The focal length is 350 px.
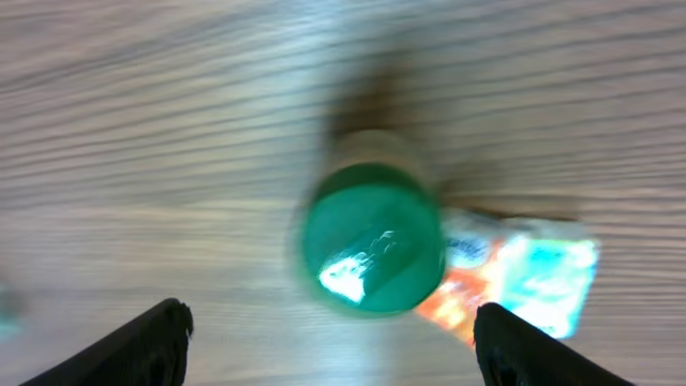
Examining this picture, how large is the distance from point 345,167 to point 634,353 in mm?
277

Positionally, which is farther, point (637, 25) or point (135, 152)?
point (135, 152)

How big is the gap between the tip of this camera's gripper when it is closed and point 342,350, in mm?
217

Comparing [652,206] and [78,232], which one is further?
[78,232]

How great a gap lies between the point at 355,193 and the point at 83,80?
0.196m

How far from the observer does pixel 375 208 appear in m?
0.140

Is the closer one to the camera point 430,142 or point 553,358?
point 553,358

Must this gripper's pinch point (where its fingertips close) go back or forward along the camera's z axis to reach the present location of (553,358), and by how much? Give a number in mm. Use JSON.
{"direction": "back", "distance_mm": 30}

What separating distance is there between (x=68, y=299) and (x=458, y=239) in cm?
32.3

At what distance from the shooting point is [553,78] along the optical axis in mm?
190

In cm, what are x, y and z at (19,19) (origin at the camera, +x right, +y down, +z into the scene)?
(-18.9, -10.1, 20.4)

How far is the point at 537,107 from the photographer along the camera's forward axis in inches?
7.74

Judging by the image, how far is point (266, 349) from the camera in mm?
297

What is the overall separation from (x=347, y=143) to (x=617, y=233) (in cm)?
18.5

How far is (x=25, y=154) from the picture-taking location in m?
0.241

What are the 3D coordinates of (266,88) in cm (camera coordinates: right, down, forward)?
(-4.4, -6.1, 20.7)

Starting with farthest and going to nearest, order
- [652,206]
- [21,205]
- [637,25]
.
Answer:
[21,205], [652,206], [637,25]

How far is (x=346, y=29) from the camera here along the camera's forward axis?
190mm

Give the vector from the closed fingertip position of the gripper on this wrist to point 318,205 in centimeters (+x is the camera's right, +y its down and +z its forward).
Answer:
(-0.9, -2.9, 5.2)

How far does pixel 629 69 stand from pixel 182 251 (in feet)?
1.004

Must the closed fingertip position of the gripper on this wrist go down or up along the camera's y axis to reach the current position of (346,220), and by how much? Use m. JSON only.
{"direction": "up", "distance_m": 0.023}

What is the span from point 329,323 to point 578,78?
0.771ft

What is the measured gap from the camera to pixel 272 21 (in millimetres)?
191

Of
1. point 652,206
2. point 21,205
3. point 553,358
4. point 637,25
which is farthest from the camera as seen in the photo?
point 21,205

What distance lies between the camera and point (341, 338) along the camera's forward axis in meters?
0.284

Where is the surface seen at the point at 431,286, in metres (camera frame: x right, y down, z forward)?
(0.040, 0.041, 0.151)

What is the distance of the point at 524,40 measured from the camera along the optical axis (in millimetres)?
183
